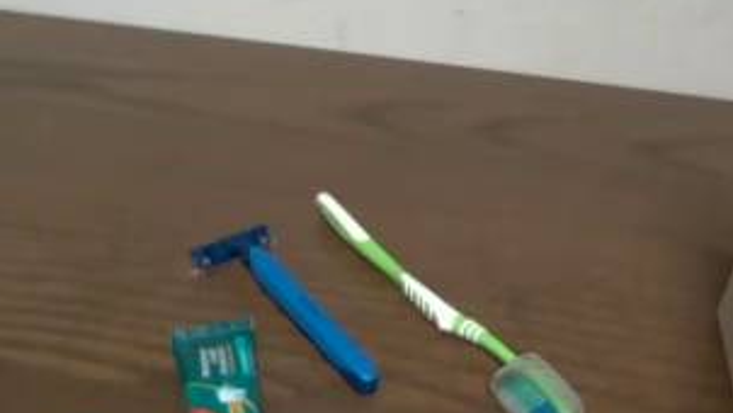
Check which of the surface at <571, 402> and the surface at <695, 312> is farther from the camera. I'd go with the surface at <695, 312>.
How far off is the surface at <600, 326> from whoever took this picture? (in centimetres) I'd estimate 37.2 cm.
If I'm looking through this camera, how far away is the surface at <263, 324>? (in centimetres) 36.0 cm or so.
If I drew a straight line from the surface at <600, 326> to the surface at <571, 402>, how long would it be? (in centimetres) Roughly 6.9 cm.
